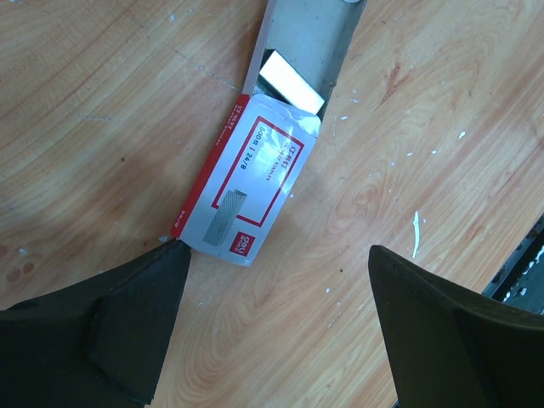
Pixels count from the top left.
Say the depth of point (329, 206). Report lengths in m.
about 0.183 m
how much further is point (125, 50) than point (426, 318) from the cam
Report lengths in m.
about 0.033 m
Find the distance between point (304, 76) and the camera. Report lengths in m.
about 0.153 m
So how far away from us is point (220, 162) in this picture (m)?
about 0.137 m
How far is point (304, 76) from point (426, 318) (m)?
about 0.114 m
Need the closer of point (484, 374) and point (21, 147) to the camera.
point (484, 374)
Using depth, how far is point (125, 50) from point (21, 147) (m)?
about 0.051 m
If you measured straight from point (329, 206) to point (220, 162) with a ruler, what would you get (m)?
about 0.072 m
